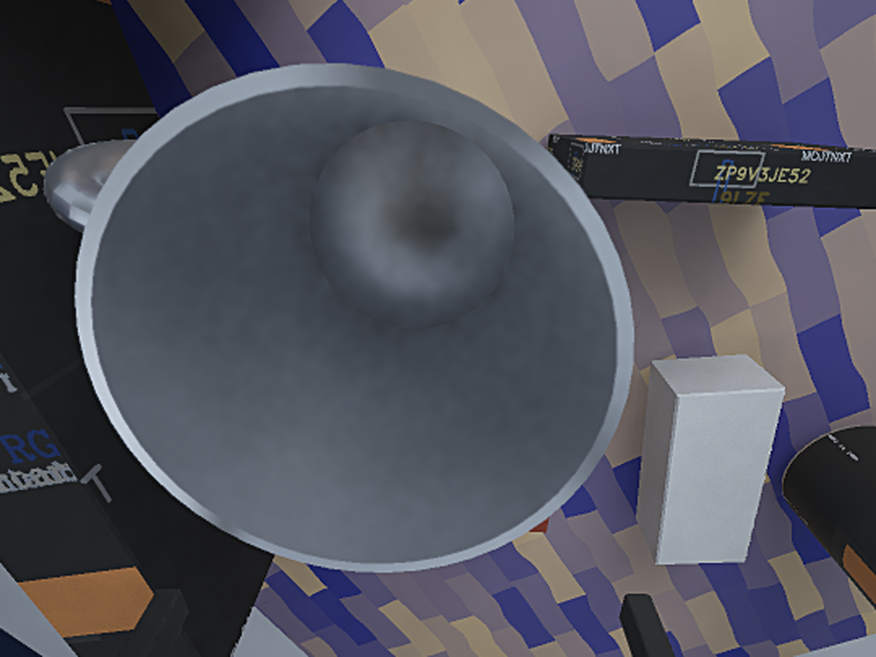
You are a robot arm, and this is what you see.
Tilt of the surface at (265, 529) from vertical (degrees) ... 3
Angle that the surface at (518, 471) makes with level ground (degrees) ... 88
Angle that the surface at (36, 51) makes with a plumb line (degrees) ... 0
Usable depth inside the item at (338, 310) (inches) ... 4.4
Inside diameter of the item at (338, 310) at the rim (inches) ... 3.5
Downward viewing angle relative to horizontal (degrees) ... 67
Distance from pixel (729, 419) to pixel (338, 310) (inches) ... 5.9
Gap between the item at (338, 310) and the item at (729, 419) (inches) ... 2.7
